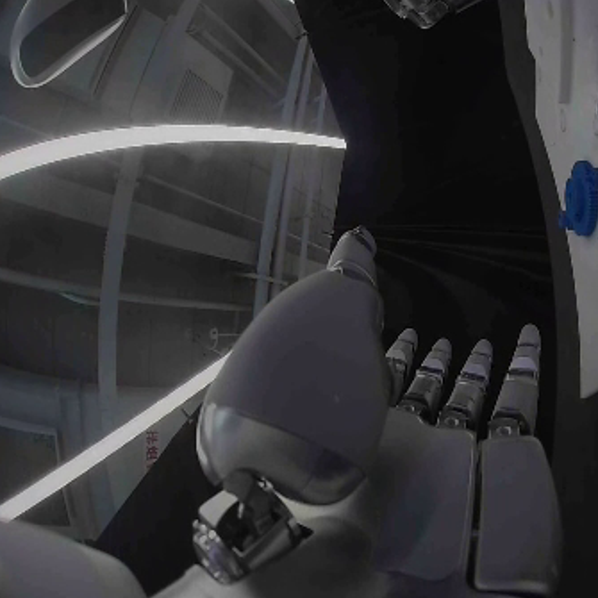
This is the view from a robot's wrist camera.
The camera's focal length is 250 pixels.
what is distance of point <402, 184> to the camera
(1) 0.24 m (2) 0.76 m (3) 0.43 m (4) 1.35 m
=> (4) 1.35 m
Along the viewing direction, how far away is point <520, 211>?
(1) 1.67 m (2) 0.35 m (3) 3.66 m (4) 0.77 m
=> (4) 0.77 m
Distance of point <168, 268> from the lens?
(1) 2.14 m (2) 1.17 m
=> (1) 2.14 m
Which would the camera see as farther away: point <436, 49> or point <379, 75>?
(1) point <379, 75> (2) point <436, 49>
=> (1) point <379, 75>
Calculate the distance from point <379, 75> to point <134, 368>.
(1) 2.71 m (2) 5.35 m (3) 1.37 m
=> (1) 2.71 m
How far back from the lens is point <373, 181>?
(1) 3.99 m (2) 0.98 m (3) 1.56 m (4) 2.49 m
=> (3) 1.56 m
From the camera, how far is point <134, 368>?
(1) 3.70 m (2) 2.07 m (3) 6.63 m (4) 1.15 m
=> (2) 2.07 m
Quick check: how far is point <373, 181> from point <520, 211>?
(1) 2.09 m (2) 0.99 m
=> (2) 0.99 m
